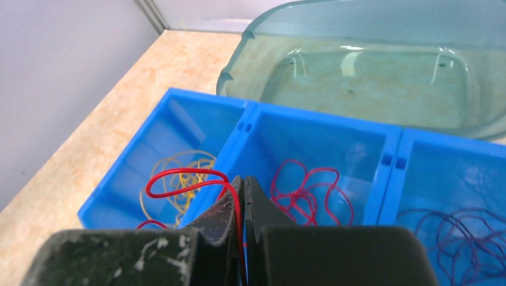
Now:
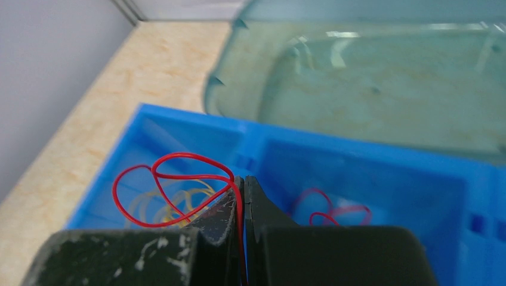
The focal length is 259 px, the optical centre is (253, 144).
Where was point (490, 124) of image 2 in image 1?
[432, 119]
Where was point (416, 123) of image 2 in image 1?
[379, 117]
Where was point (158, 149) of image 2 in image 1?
[178, 125]
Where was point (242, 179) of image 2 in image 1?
on the gripper
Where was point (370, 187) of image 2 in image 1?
[334, 153]
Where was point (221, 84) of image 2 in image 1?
[232, 79]
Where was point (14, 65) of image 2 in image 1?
[61, 58]
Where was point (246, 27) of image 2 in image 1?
[254, 38]
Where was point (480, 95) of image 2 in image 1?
[427, 98]
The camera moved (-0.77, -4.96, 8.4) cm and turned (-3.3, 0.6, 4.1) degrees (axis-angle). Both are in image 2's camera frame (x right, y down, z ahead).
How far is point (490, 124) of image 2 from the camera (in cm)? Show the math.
Match in image 1: (432, 119)
Lens distortion: small
Corrected for the turn = (432, 119) rotated by (3.3, -0.6, -4.1) degrees = (427, 91)
Shift in x = 427 - 490 = -63 px
Pixels from centre = 427 - 253 = 174 px
Depth = (focal length × move right - pixels from centre × move ahead) / shift = (259 × (-0.77) - 174 × 8.4) / (-63) = (-199.43 - 1461.6) / (-63) = -1661.03 / (-63) = 26.4 cm
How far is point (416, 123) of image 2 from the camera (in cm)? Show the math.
Match in image 1: (379, 117)
Lens distortion: small
Corrected for the turn = (379, 117) rotated by (3.3, -0.6, -4.1) degrees = (374, 93)
Shift in x = 374 - 416 = -42 px
Pixels from centre = 374 - 253 = 121 px
Depth = (focal length × move right - pixels from centre × move ahead) / shift = (259 × (-0.77) - 121 × 8.4) / (-42) = (-199.43 - 1016.4) / (-42) = -1215.83 / (-42) = 28.9 cm
